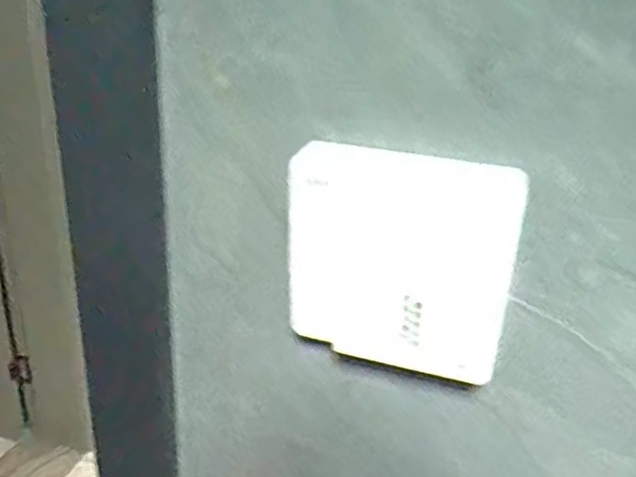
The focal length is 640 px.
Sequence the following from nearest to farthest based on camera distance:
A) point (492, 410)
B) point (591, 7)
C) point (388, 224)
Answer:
1. point (591, 7)
2. point (388, 224)
3. point (492, 410)

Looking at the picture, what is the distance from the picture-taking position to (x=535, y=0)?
21.6 centimetres

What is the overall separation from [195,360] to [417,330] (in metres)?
0.13

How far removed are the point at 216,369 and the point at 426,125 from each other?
166 mm

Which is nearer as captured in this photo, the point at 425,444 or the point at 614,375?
the point at 614,375

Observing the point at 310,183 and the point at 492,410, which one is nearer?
the point at 310,183

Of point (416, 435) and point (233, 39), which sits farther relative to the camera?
point (416, 435)

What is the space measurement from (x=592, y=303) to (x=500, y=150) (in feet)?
0.23

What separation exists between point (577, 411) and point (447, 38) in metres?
0.16

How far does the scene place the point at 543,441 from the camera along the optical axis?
0.911 feet

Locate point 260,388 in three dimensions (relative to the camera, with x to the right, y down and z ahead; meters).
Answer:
(-0.029, 0.076, 0.327)

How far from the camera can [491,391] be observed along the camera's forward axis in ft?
0.91

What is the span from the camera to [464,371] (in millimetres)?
259

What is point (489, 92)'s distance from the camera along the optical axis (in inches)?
9.07

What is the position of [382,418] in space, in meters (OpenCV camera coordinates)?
(0.031, 0.086, 0.308)

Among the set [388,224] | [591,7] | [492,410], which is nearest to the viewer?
[591,7]

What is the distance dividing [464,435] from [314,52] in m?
0.18

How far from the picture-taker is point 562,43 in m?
0.22

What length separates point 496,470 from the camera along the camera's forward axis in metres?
0.29

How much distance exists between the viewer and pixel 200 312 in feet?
1.04

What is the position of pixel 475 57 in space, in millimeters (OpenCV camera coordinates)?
(56, -64, 228)

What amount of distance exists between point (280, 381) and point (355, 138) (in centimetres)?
13.2

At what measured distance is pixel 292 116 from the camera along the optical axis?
0.26 m
